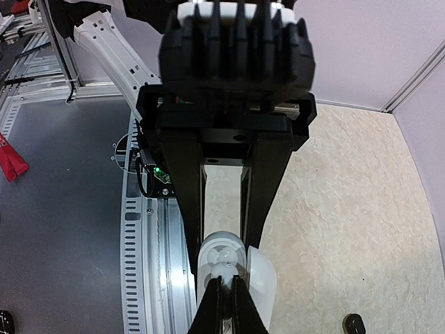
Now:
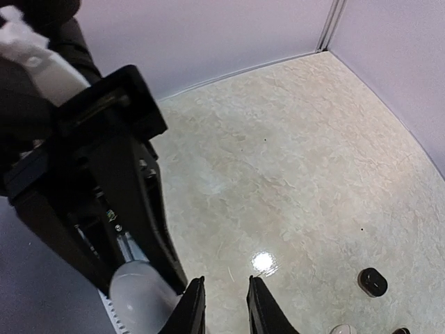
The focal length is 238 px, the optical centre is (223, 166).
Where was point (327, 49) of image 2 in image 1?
[392, 112]
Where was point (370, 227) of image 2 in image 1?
[370, 280]
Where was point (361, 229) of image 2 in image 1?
[363, 279]
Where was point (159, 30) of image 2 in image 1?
hidden
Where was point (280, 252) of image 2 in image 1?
[294, 269]
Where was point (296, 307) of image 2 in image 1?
[287, 321]
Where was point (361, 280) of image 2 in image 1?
[346, 321]
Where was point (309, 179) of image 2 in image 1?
[339, 219]
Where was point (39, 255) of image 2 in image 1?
[72, 183]
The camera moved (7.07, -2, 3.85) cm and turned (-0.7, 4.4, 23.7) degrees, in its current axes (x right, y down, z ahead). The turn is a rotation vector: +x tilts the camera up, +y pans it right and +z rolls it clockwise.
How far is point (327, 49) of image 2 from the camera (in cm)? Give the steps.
In image 1: (392, 112)
Lens distortion: too large to triangulate
Depth by eye ≈ 71.8 cm
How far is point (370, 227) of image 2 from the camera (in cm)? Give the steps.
In image 1: (370, 280)
Lens distortion: too large to triangulate
Depth by eye ≈ 40.6 cm
